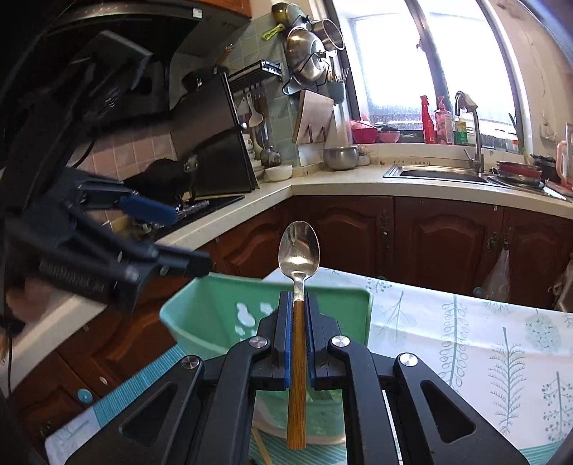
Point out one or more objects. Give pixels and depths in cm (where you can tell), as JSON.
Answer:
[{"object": "bright window", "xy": [394, 72]}, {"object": "green utensil caddy", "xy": [215, 315]}, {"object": "dark cabinets", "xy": [430, 236], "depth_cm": 55.8}, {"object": "spoon", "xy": [298, 286]}]

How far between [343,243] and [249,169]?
40.4 cm

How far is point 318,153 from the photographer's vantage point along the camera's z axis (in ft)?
3.277

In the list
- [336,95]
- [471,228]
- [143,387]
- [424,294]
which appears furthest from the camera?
[336,95]

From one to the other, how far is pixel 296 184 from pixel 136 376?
27.53 inches

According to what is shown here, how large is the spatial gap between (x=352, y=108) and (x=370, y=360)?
1.380 m

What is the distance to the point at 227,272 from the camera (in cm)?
54.1

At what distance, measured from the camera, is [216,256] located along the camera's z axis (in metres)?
0.502

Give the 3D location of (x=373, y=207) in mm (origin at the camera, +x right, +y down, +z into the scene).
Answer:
(234, -109, 619)

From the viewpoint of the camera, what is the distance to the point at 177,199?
0.626m

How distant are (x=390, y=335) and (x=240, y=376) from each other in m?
0.240

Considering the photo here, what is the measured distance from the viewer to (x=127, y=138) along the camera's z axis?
0.726 metres

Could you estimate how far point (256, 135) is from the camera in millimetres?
901

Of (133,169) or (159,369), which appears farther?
(133,169)

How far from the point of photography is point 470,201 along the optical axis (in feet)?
1.490

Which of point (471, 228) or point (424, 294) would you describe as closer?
point (424, 294)

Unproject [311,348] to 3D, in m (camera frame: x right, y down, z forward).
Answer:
(0.007, 0.041, 0.079)

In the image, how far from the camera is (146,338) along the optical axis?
0.339m
